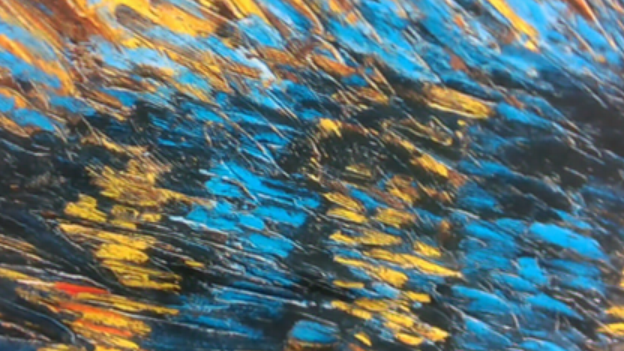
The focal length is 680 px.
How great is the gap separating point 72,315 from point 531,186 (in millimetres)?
243

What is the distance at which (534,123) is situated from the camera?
351 mm

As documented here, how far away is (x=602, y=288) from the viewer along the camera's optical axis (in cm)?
35.6

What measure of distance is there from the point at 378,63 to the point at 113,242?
0.162m

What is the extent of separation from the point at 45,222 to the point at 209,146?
9.1 centimetres

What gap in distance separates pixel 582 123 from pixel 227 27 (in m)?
0.186

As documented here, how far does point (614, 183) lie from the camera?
0.355 meters

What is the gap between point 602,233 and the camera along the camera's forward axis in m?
0.355

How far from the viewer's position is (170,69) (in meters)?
0.340

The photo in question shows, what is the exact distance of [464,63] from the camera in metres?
0.348

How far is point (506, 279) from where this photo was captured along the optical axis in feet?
1.158

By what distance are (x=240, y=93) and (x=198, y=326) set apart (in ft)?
0.397

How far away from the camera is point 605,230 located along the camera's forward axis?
1.166 feet

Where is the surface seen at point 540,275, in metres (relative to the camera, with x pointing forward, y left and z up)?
(0.354, -0.118, -0.052)

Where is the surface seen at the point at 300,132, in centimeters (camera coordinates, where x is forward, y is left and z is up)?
(34.5, 0.6, 2.2)

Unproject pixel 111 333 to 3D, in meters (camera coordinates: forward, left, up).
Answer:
(0.341, 0.103, -0.081)

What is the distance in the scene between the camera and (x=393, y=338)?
35.0 centimetres

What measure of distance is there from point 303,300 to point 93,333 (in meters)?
0.109
